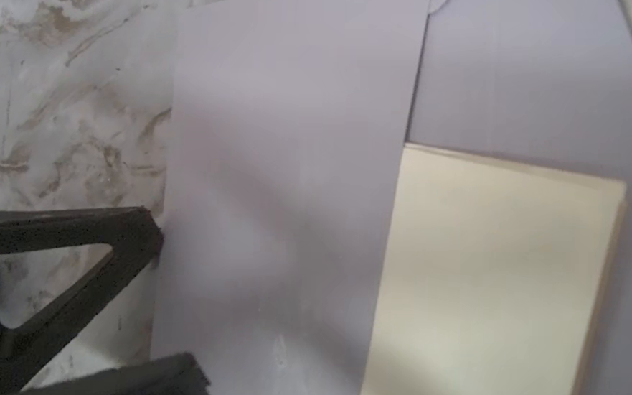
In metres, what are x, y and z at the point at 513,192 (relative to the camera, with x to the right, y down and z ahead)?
(0.043, -0.001, 0.102)

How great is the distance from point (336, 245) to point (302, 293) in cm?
1.7

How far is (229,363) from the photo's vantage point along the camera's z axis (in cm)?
14.8

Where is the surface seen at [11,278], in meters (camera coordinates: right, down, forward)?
(-0.133, 0.033, 0.226)

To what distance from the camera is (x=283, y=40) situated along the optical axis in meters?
0.146

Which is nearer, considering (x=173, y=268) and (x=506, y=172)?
(x=506, y=172)

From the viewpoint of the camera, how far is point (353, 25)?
132mm

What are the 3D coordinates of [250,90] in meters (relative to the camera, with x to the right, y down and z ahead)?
(-0.020, -0.031, 0.152)

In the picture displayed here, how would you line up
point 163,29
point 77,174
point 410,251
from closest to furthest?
point 410,251 < point 163,29 < point 77,174

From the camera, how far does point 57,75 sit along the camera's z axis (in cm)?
21.7

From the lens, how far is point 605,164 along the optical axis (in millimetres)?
94

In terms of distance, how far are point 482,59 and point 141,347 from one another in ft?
0.459

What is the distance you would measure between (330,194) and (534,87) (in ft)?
0.187

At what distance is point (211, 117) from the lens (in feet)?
0.527

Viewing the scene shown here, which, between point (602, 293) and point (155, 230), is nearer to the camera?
point (602, 293)

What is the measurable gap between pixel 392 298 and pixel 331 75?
59 mm

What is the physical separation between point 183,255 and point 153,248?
12 millimetres

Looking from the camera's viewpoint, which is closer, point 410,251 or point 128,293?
point 410,251

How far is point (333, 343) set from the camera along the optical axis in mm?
127

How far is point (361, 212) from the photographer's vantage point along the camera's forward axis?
0.411ft

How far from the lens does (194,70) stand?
0.167m

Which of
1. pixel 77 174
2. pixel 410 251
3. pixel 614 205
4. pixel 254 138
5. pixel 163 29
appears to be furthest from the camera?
pixel 77 174

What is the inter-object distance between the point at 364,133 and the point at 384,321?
0.148ft
